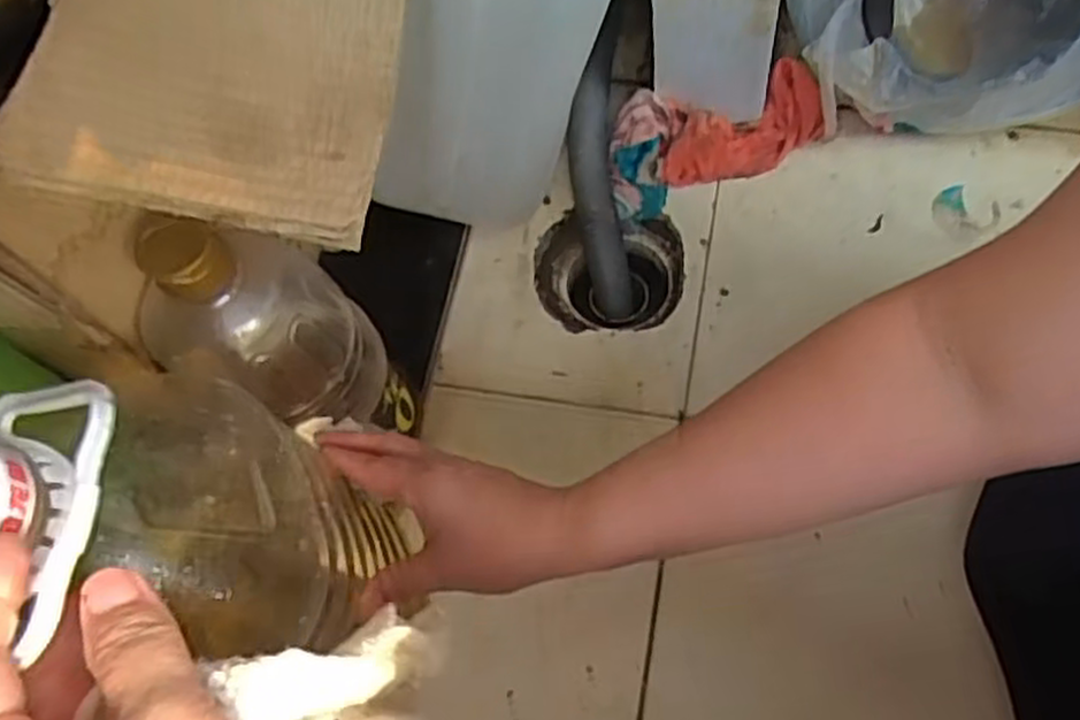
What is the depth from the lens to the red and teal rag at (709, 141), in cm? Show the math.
Edges: (610, 169), (819, 84)
Physical size across the view ≈ 18.4 cm
Size in pixels = √((819 − 610)² + (169 − 84)²) = 226 px
Focal length ≈ 860 px
Depth = focal length × physical size ÷ size in pixels = 860 × 18.4 ÷ 226 = 70.0 cm
